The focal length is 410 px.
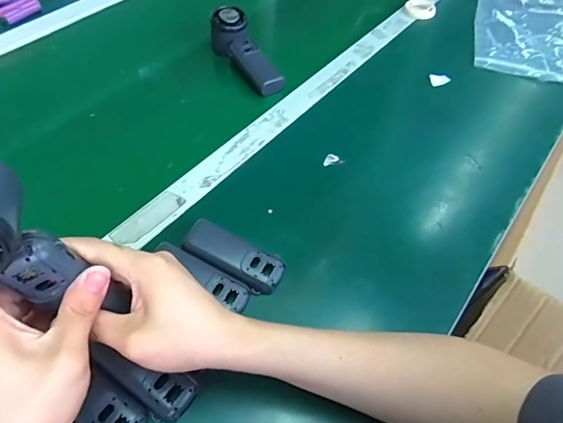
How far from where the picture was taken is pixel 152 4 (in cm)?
84.8

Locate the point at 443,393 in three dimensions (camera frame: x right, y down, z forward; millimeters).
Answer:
(121, 137, 307)

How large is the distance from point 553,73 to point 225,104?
0.517 meters

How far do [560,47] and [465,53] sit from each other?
0.161 m

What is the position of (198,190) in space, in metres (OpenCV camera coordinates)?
(-0.099, -0.024, 0.485)

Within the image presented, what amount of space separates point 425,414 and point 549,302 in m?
0.211

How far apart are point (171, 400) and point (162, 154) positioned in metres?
0.301

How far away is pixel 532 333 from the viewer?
42.5 cm

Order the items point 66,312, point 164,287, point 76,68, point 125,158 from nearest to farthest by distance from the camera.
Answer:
point 66,312 < point 164,287 < point 125,158 < point 76,68

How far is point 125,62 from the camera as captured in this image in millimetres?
882

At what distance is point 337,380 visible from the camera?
30.8 centimetres

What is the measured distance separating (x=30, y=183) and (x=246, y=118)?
0.284m

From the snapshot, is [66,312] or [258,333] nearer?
[66,312]

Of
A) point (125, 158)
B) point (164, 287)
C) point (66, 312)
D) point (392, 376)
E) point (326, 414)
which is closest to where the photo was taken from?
point (66, 312)

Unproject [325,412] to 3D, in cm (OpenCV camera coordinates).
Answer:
(3.7, 17.2, 34.7)

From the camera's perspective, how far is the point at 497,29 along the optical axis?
716 millimetres

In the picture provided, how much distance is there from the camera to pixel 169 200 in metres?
0.474

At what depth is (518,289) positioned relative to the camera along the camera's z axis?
43.5 cm

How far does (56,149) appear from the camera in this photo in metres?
0.522

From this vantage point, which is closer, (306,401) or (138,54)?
(306,401)

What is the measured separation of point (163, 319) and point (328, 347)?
0.123 meters

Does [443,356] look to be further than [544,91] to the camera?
No

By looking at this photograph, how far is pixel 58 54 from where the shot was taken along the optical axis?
2.716 feet
